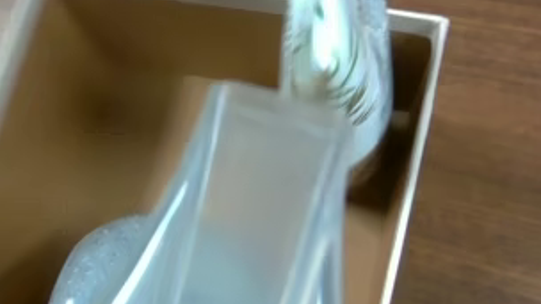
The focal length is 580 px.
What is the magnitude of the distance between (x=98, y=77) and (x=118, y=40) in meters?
0.034

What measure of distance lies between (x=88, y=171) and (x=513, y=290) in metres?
0.235

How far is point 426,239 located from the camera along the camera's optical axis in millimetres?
311

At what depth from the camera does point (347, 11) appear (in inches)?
6.28

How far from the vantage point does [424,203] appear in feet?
1.037

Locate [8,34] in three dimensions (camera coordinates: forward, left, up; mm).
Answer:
(376, 180, 81)

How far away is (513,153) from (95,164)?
0.229m

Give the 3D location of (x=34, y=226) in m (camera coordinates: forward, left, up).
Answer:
(0.295, 0.127, -0.040)

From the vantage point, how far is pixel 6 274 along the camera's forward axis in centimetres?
27.6

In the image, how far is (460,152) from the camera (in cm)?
32.2

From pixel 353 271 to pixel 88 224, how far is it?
0.152 m

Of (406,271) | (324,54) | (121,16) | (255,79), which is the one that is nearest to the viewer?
(324,54)

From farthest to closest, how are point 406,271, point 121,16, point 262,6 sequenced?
point 406,271 → point 121,16 → point 262,6

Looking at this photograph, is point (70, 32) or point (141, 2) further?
point (70, 32)

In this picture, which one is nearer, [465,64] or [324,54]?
[324,54]

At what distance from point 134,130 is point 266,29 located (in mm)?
119

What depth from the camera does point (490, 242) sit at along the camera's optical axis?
0.308 m

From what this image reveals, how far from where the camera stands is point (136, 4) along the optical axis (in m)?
0.265

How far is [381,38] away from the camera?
0.623ft

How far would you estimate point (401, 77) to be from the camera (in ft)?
0.906

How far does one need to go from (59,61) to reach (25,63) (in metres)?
0.028

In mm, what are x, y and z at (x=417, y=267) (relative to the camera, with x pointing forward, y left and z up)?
(308, -73, -59)

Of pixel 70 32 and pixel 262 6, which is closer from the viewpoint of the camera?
pixel 262 6
